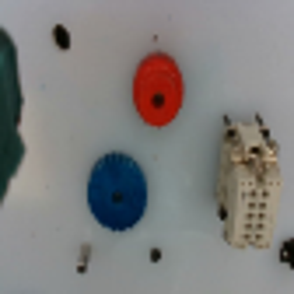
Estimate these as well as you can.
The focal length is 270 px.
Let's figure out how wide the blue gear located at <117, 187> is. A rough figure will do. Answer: 6 cm
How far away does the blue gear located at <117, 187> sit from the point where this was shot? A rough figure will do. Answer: 25 cm
